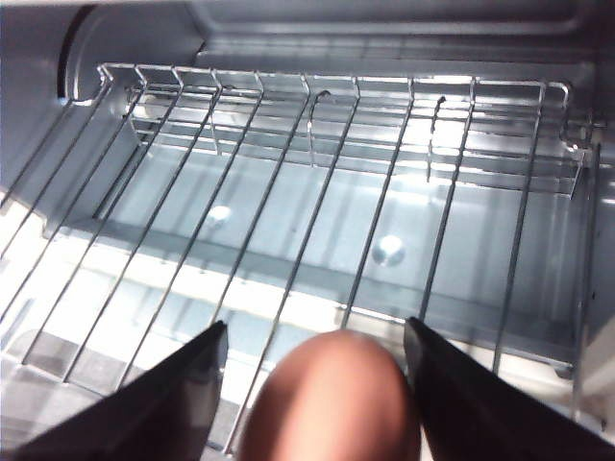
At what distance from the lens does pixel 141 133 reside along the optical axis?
0.287 meters

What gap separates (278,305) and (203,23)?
0.232m

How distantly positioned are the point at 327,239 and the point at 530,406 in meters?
0.152

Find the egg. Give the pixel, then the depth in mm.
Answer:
(332,398), 93 mm

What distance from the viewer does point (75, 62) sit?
0.243 meters

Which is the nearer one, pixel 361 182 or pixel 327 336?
pixel 327 336

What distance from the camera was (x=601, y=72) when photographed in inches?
8.65

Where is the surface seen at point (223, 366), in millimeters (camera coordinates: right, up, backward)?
(-25, -37, -116)

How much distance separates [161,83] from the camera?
10.58 inches

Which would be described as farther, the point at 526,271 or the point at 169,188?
the point at 169,188

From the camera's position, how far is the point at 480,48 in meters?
0.258

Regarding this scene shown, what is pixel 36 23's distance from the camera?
0.723 ft

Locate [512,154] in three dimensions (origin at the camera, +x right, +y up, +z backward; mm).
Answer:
(95, 36, -211)

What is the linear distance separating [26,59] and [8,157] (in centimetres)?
5.1

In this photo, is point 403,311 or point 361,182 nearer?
point 403,311

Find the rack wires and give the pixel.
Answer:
(317, 192)

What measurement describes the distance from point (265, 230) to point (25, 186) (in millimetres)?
127

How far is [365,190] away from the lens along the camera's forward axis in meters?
0.233

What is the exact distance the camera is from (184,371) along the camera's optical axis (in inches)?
3.59
